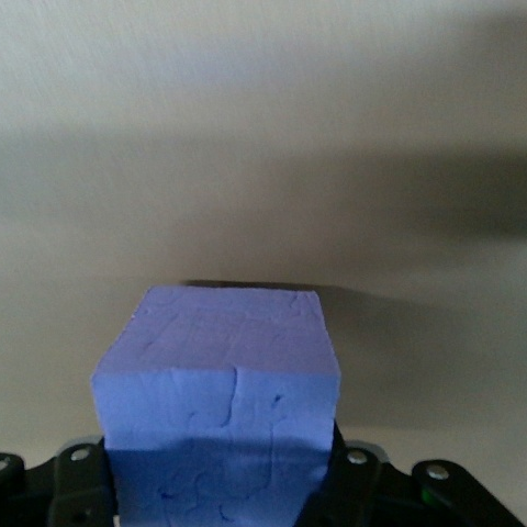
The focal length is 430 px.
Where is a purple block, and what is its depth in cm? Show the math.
Pixel: (215, 387)
Endpoints: (97, 406), (335, 406)
Size in pixels = 335 - 97 = 238 px
Actual size ~ 5.9 cm
Distance = focal length * actual size / size in pixels = 430 * 5.9 / 238 = 10.7 cm
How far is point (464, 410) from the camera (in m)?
0.183
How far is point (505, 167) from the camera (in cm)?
14.5
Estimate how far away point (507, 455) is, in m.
0.191
